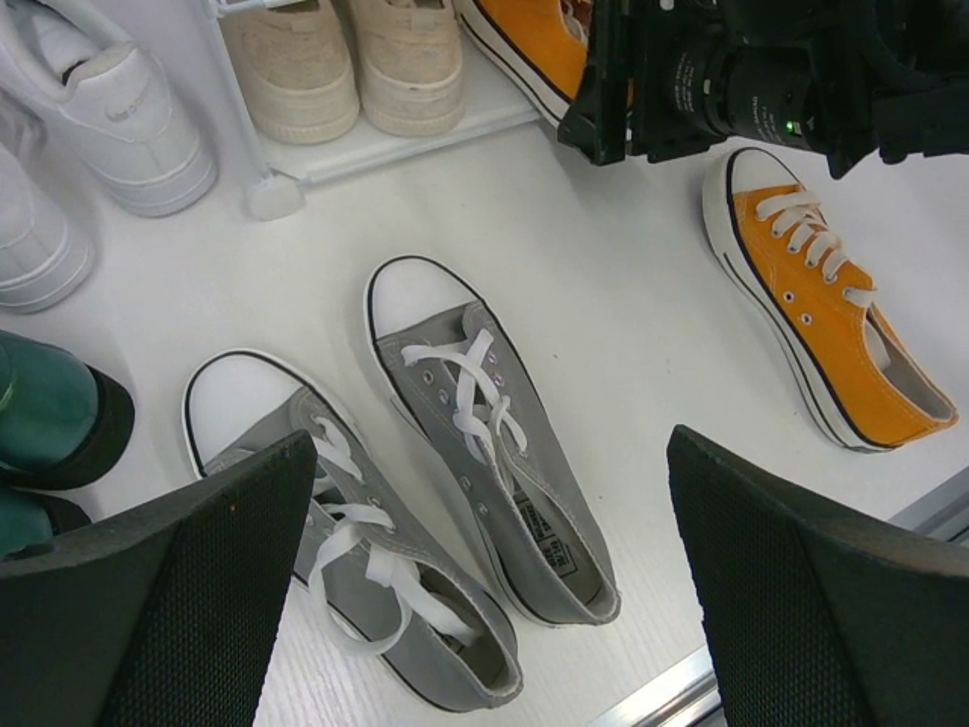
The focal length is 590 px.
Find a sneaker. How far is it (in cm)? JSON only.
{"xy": [374, 568], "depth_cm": 27.8}
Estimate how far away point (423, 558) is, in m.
0.288
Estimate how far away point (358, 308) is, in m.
0.412
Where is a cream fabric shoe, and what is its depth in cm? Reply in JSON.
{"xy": [412, 67], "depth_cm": 40.7}
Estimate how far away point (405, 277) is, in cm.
37.7
